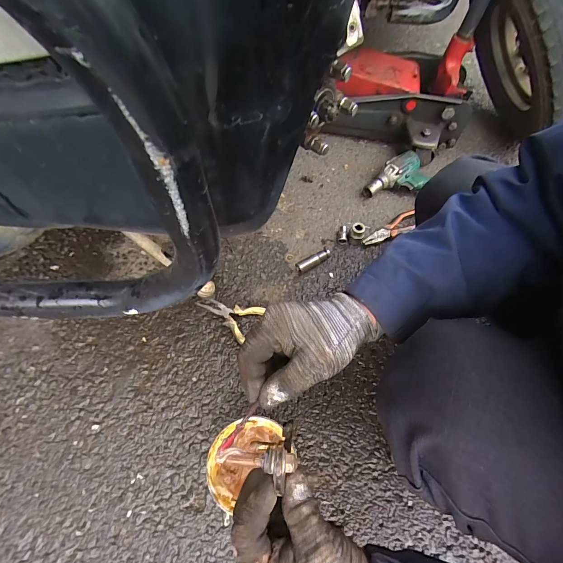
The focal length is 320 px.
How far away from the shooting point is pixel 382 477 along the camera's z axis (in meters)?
0.506

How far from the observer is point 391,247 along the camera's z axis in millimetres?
306

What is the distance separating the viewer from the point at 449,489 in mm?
210

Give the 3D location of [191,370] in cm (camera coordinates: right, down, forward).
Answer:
(-16.2, 16.3, 59.0)

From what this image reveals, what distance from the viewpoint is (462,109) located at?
0.769 m

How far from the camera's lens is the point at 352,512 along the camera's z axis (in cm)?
48.5

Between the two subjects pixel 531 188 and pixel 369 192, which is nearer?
pixel 531 188

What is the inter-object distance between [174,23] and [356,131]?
856 millimetres

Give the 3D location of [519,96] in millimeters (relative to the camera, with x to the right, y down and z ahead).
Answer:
(694, -535, 883)

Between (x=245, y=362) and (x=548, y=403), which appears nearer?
(x=548, y=403)

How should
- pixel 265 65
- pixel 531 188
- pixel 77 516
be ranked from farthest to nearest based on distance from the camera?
pixel 77 516, pixel 531 188, pixel 265 65

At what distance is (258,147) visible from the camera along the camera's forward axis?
20.0 cm

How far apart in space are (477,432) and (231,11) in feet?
0.865

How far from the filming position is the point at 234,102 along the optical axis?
0.569 ft

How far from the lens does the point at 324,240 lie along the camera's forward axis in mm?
737

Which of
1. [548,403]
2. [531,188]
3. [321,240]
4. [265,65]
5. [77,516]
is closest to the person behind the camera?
[265,65]

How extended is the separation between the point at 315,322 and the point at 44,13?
21.9 centimetres

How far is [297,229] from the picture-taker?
0.746 m

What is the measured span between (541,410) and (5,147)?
0.362 meters

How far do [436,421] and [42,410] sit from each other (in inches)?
24.73

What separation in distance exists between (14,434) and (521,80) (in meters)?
1.423

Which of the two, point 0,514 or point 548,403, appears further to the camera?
point 0,514

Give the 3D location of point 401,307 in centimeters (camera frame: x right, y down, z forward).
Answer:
(10.8, 2.4, 27.6)
